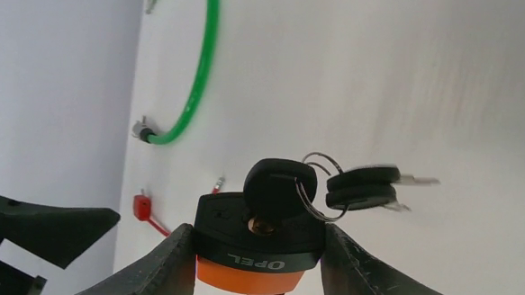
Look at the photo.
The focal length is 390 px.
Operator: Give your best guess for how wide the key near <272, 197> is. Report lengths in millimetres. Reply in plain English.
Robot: The key near <272, 197> is roughly 24 mm across.
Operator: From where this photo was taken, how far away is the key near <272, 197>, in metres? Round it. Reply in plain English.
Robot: The estimated depth of the key near <272, 197> from the camera is 0.12 m.
